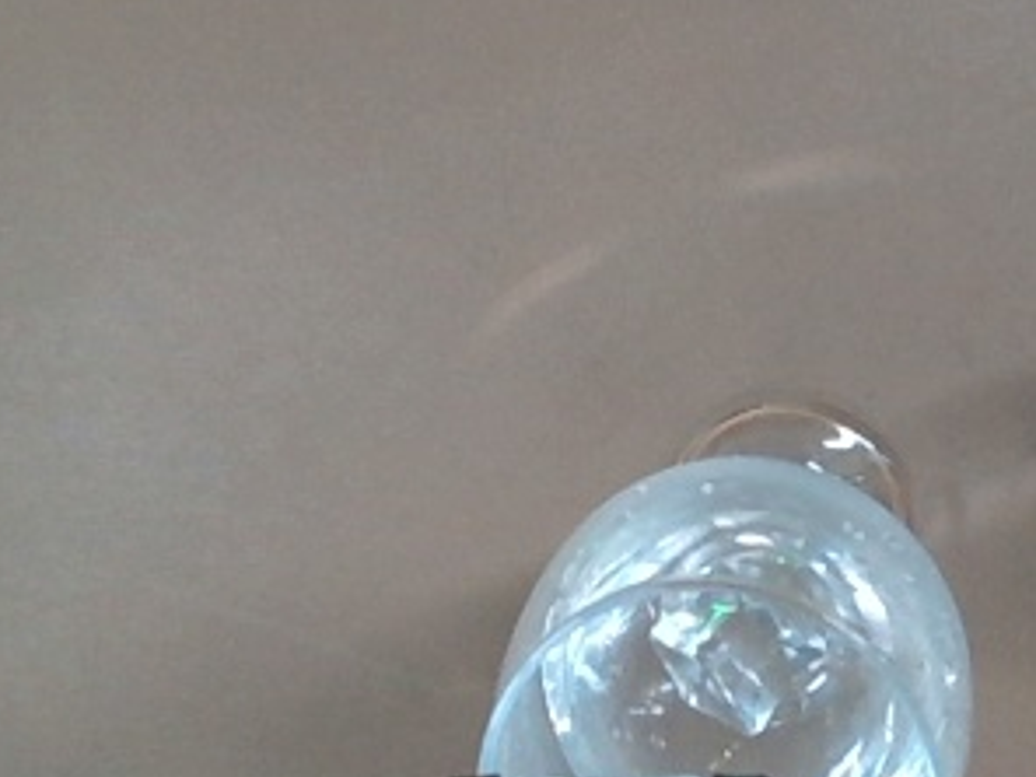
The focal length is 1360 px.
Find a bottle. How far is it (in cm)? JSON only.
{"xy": [743, 617], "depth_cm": 19.2}
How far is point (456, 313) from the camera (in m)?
0.381
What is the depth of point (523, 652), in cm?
19.3
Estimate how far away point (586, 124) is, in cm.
37.2
